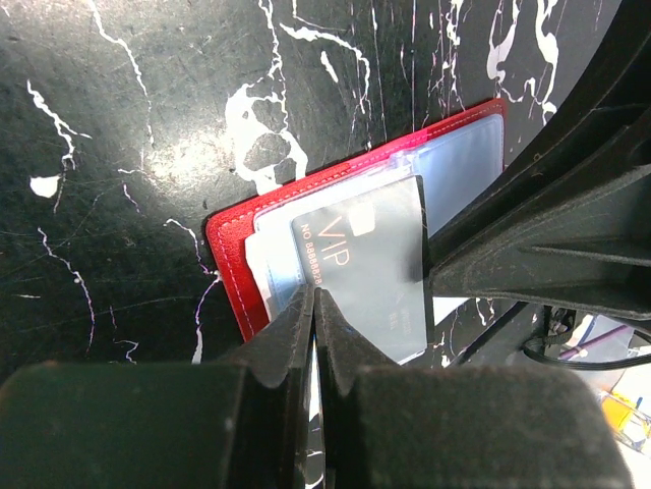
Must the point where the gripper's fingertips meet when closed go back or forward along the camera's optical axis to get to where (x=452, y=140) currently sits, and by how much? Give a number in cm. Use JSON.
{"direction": "forward", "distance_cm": 2.9}

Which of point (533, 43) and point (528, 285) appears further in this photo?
point (533, 43)

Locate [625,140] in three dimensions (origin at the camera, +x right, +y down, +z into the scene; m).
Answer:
(0.094, -0.033, 0.120)

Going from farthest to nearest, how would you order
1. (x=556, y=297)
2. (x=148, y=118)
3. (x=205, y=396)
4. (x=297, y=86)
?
(x=556, y=297)
(x=297, y=86)
(x=148, y=118)
(x=205, y=396)

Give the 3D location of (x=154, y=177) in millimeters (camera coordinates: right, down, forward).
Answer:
(-46, -20, 111)

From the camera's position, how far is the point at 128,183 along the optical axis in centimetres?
10.8

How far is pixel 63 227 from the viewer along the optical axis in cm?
10.2

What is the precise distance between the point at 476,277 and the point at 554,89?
0.145m

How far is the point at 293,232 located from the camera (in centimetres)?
14.2

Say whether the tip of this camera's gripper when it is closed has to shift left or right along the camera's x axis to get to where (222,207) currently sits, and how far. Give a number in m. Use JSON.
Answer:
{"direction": "left", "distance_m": 0.029}

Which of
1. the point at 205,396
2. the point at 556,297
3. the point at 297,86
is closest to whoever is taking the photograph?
the point at 205,396

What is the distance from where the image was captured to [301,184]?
0.140 m

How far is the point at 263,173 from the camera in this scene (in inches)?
5.18

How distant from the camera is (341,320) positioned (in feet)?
0.348

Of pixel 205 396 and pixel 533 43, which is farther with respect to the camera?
pixel 533 43

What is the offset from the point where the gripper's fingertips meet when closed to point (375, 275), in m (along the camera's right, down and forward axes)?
(0.024, -0.007, 0.005)

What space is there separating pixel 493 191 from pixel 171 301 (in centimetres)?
12.4

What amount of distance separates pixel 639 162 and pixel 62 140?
0.157 metres

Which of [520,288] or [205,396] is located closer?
[205,396]

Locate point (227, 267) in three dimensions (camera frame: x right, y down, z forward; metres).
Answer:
(-0.031, 0.007, 0.134)

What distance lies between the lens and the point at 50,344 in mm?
110

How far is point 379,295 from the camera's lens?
0.159m

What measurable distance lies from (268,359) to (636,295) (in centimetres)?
14.4

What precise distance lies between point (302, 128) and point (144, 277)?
0.228 ft

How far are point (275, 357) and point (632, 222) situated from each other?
0.435 feet

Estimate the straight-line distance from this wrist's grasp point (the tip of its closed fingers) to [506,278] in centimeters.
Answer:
7.4

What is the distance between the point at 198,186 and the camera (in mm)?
120
